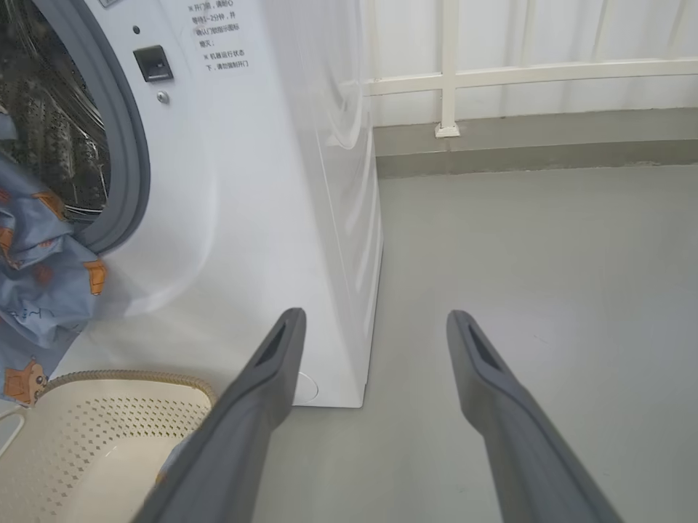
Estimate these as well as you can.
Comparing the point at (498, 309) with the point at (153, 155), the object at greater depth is the point at (498, 309).
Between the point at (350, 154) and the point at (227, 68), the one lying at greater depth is the point at (350, 154).
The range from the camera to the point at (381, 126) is 1145 millimeters.
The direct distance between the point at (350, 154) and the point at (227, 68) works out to 214 millimeters.
